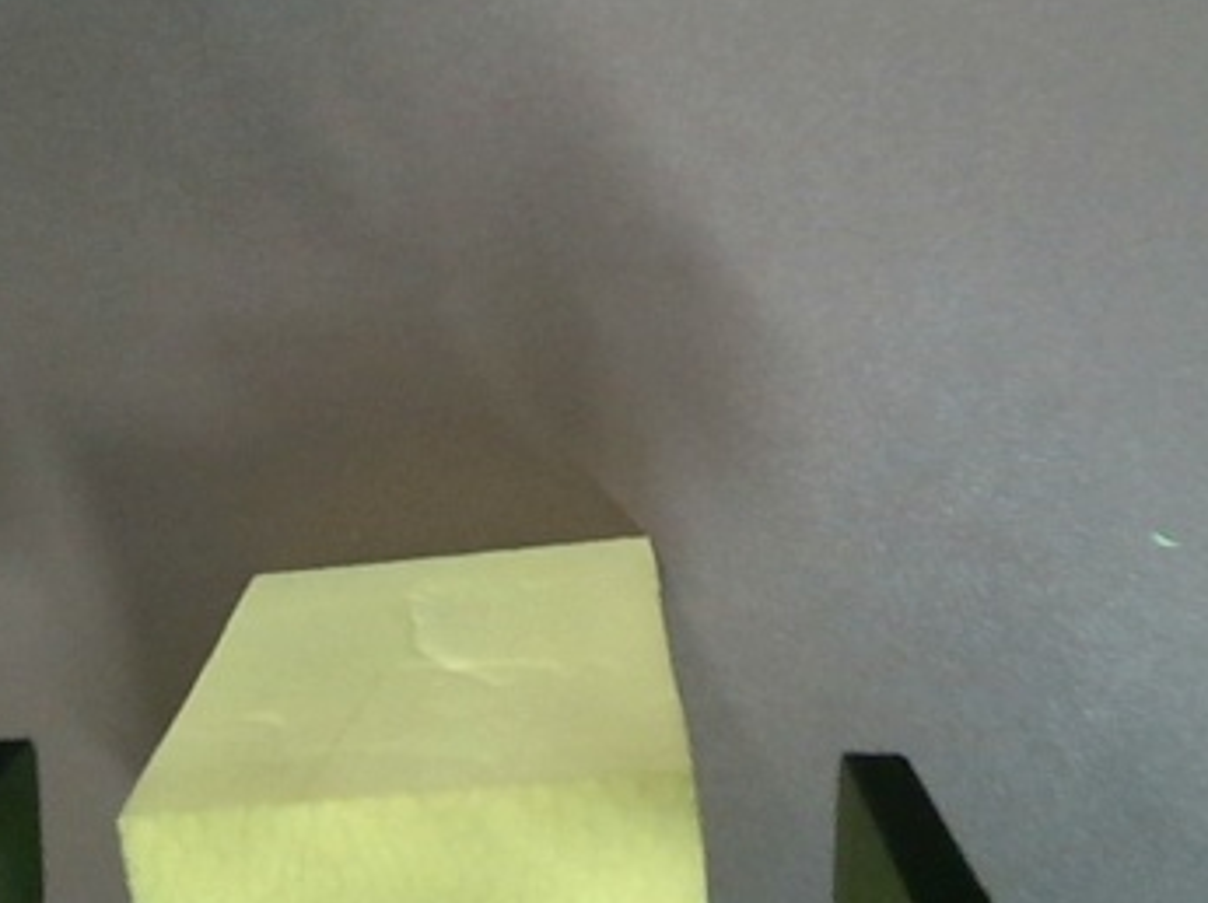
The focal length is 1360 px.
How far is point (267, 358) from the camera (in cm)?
19.4
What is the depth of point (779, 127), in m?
0.186
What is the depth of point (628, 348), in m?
0.193
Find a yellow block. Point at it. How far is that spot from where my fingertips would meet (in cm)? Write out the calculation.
Where the fingertips would meet: at (440, 821), depth ≈ 16.4 cm
Yellow block: at (411, 827), depth ≈ 13.2 cm
Forward = object depth − fingertip depth = 13.2 − 16.4 = -3.2 cm
Right of the fingertips ≈ -0.1 cm
Down from the fingertips ≈ -1.2 cm
Straight-line distance = √(forward² + right² + down²) = √((-3.2)² + (-0.1)² + (-1.2)²) = 3.4 cm
